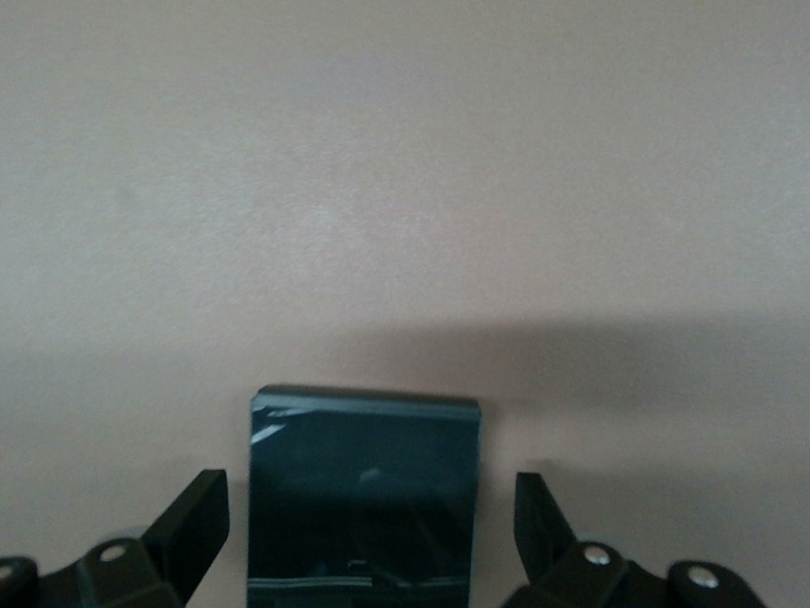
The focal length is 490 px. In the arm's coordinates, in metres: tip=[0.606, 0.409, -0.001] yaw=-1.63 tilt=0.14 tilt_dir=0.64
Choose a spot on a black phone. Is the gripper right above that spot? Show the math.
Black phone: at (363, 495)
Where the gripper would land: (375, 484)
Gap right in the image ≈ -0.002 m
Gap up in the image ≈ 0.001 m
Image right, in the arm's axes = (cos(yaw), sin(yaw)) = (cos(-1.63), sin(-1.63)) = (-0.059, -0.998)
Image up, in the arm's axes = (-sin(yaw), cos(yaw)) = (0.998, -0.059)
Move = gap right × image right + gap up × image up = -0.002 × (-0.059, -0.998) + 0.001 × (0.998, -0.059) = (0.001, 0.002) m
Goal = tip + move = (0.606, 0.409) + (0.001, 0.002) = (0.607, 0.411) m
Distance to move = √(0.001² + 0.002²) = 0.002 m
Lined up (within 0.02 m)? 0.002 < 0.02, so yes
